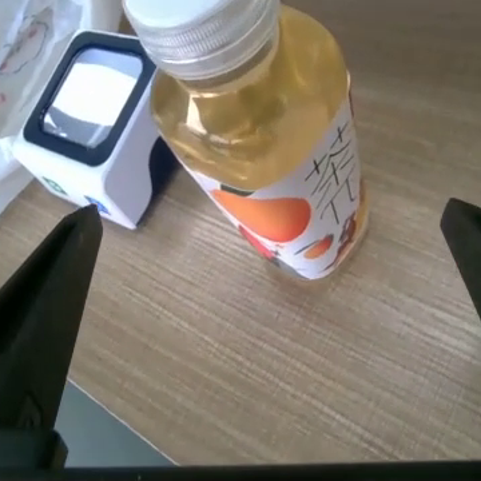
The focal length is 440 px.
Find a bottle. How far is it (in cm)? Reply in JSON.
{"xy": [250, 95], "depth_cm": 12.6}
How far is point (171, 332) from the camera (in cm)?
27.1
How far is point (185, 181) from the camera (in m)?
0.316
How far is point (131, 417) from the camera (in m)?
0.256
